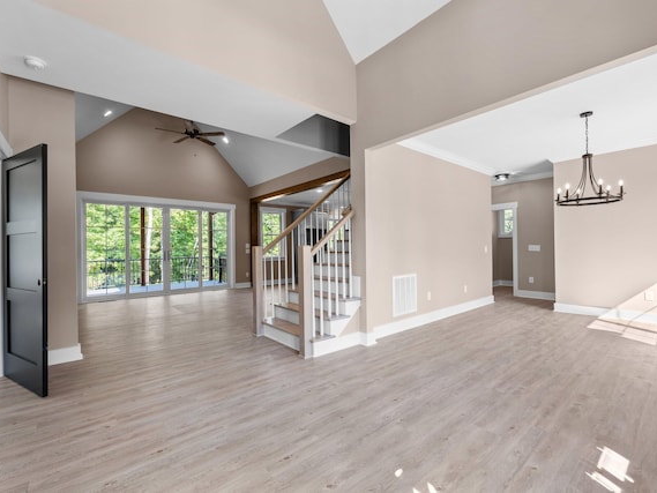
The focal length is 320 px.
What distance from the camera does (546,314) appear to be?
5273 millimetres

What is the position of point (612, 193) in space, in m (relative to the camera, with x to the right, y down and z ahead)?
(4.44, -0.83, 4.95)

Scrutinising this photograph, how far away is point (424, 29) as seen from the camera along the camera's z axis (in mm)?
3120

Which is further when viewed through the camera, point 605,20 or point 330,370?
point 330,370

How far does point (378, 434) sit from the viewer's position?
2.02m

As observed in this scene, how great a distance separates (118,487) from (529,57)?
12.1 feet

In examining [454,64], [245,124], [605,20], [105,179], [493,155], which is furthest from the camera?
[105,179]

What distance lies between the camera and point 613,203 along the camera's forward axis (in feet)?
16.2

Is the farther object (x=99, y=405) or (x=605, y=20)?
(x=99, y=405)

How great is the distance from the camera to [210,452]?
1.86 metres

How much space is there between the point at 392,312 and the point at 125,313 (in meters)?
4.76

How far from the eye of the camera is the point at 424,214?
479 cm

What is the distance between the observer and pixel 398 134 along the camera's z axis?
3.34 m

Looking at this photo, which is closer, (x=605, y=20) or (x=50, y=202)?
(x=605, y=20)

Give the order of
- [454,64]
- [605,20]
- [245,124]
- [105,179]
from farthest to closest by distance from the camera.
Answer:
[105,179] > [245,124] > [454,64] > [605,20]

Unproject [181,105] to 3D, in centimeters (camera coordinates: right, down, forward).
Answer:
(-150, -144, 325)

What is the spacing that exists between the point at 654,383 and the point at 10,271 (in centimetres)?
566

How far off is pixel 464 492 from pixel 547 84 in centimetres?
260

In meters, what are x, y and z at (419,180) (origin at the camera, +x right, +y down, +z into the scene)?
(1.36, -0.98, 4.71)

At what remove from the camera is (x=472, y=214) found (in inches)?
228

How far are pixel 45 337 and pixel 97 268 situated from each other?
5446 millimetres

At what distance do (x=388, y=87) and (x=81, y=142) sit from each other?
675cm

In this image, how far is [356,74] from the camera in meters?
3.88
